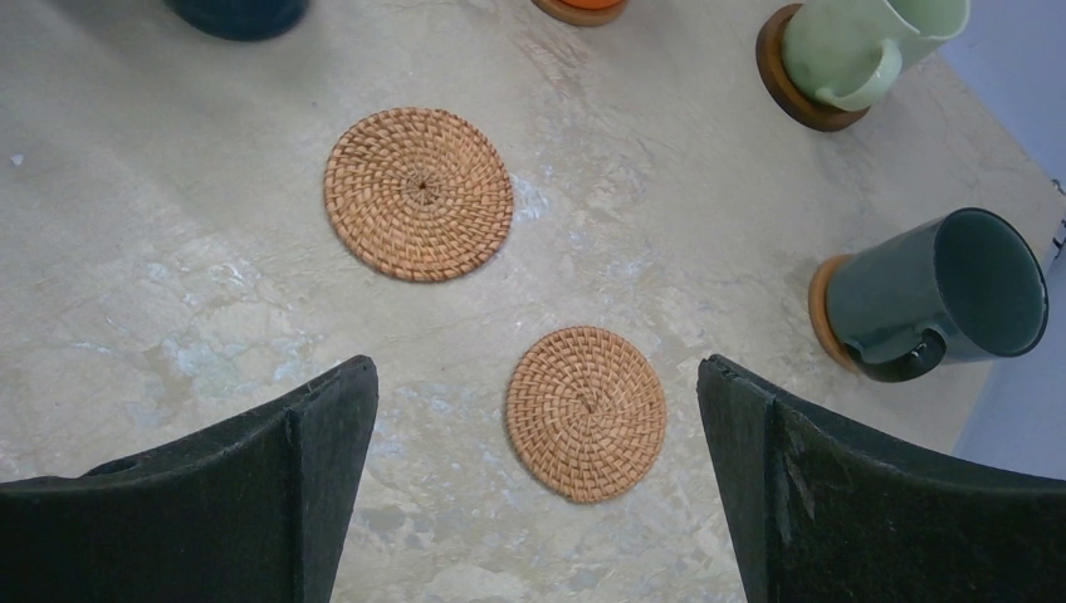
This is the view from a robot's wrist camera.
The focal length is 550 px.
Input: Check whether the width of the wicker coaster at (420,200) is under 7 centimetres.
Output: No
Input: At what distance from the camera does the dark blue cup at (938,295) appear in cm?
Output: 29.6 centimetres
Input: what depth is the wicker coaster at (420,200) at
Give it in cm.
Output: 31.1 centimetres
